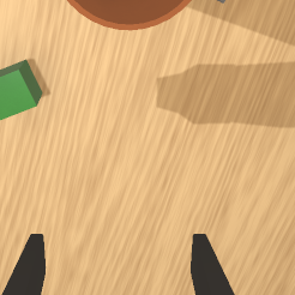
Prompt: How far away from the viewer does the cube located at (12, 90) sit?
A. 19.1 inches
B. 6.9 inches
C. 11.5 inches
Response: C.

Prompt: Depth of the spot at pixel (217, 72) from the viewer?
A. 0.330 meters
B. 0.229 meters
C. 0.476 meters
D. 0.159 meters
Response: A.

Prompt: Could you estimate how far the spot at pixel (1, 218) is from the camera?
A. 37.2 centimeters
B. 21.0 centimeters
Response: A.

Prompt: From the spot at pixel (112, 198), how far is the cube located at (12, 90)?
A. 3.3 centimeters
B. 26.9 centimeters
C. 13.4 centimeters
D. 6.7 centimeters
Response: C.

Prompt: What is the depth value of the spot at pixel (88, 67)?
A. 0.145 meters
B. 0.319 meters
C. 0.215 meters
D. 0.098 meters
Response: B.

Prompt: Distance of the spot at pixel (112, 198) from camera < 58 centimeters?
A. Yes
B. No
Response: A.

